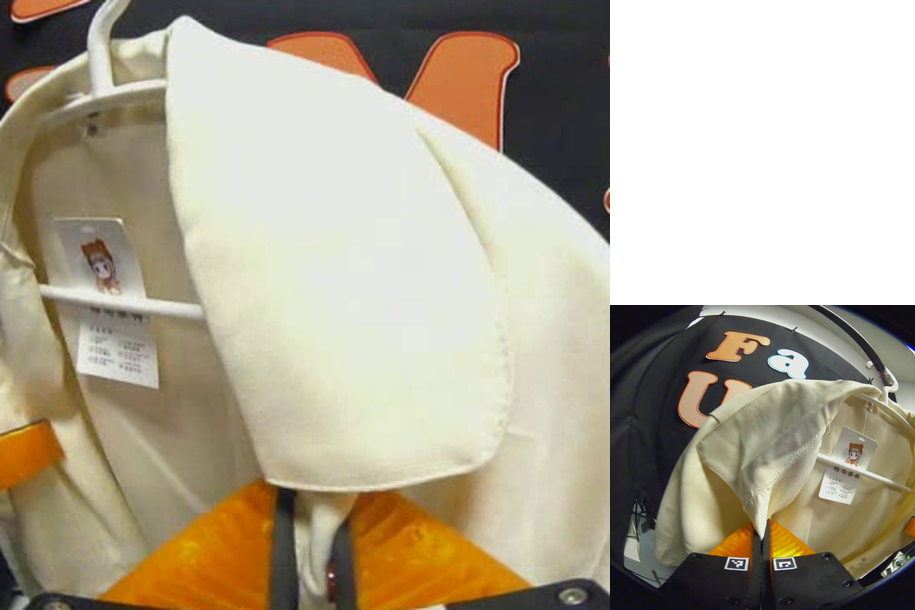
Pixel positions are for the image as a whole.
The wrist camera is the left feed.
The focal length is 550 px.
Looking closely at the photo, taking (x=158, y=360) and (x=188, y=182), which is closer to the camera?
(x=188, y=182)

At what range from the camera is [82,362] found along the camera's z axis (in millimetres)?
264

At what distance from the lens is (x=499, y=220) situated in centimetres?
14.3

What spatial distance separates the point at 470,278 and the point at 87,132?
183mm

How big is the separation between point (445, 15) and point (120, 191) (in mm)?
705

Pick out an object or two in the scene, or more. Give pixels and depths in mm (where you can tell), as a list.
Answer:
- hanger (110, 7)
- garment (327, 308): 129 mm

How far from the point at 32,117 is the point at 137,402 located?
0.546 ft

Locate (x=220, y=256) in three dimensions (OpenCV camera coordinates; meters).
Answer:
(-0.022, -0.014, 0.133)

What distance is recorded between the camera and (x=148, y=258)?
225mm

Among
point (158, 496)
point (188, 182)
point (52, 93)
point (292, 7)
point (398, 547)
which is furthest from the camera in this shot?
point (292, 7)

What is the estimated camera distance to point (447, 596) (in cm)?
9.3

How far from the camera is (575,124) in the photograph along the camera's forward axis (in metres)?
0.743

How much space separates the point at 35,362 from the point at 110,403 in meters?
0.050

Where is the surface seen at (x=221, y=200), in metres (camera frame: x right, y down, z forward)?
(-0.022, -0.030, 0.133)

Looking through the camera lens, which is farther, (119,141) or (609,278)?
(119,141)

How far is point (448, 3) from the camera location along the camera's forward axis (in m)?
0.674

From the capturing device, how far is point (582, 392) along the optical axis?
14.6 cm

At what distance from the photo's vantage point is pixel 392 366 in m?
0.127
